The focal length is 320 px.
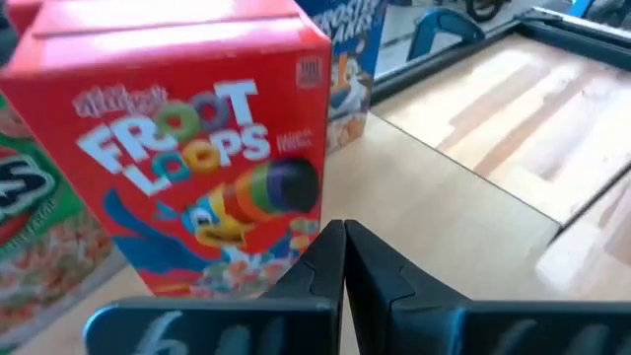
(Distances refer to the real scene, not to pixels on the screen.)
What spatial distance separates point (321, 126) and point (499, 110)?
0.35 m

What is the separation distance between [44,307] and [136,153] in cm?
10.7

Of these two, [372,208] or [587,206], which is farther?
[587,206]

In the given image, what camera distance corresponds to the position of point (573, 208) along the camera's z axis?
0.27 meters

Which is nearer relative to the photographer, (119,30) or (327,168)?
(119,30)

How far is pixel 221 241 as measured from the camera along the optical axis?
121 millimetres

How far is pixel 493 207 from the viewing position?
0.660ft

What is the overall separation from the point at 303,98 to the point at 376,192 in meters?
0.13

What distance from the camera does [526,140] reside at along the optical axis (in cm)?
32.9

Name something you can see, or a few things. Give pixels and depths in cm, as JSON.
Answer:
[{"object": "green box", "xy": [29, 206], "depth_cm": 11.2}]

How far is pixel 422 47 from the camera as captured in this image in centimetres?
50.2

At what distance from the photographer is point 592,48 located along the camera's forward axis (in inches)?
18.85

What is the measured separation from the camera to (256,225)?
0.396ft

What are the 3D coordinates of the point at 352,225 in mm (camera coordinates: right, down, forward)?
(11, 14, 101)

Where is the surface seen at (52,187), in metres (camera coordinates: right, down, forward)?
(-0.097, 0.003, 0.115)

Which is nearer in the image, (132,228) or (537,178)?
(132,228)

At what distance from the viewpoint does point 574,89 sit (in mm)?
411

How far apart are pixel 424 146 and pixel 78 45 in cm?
21.8
